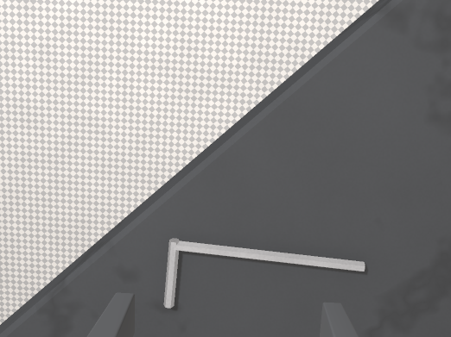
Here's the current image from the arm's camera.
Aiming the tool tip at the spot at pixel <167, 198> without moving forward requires 2.2 centimeters to the left and 1.1 centimeters up.
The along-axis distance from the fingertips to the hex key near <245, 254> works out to 4.5 centimeters.
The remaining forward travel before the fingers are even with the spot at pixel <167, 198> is 4.9 centimeters.
